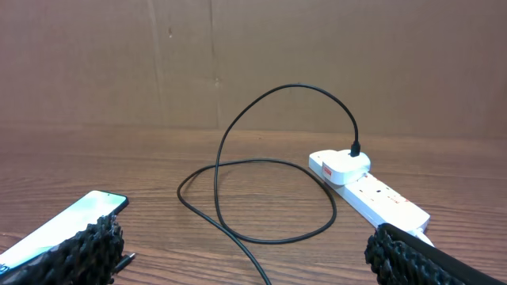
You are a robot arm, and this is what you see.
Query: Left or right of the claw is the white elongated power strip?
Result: right
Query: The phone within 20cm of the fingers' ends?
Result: nope
